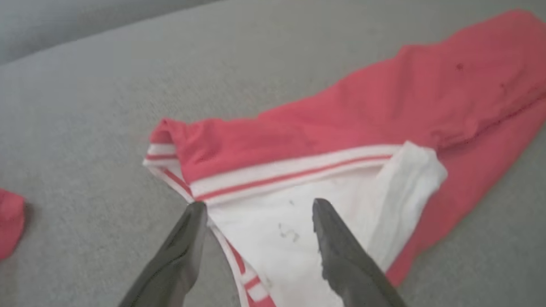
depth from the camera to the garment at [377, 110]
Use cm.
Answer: About 23.7 cm.
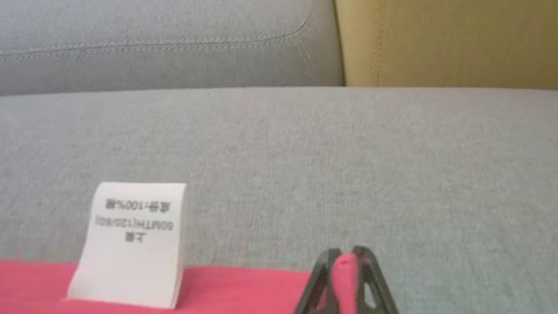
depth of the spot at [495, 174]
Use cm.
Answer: About 20.9 cm.
